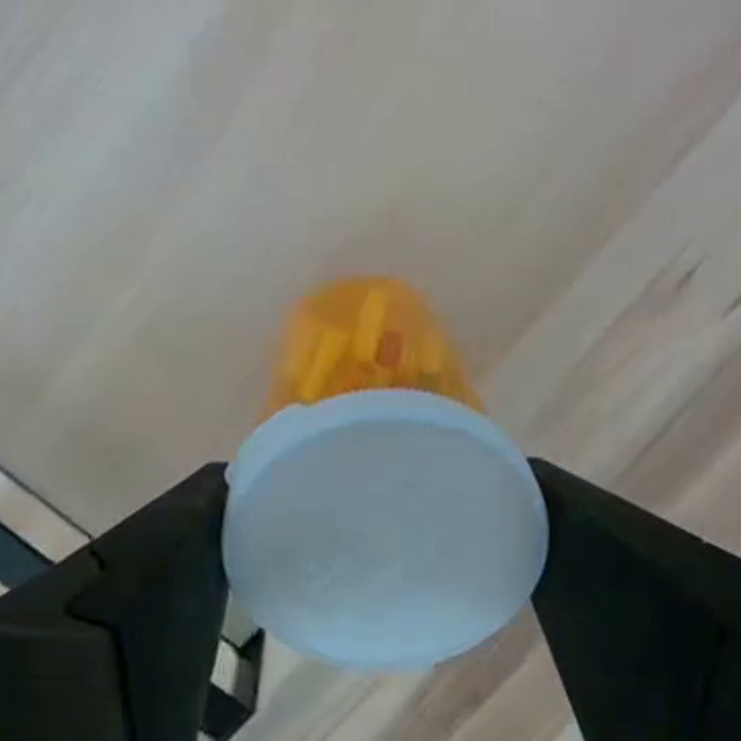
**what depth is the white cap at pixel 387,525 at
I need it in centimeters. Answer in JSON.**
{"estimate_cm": 9.1}

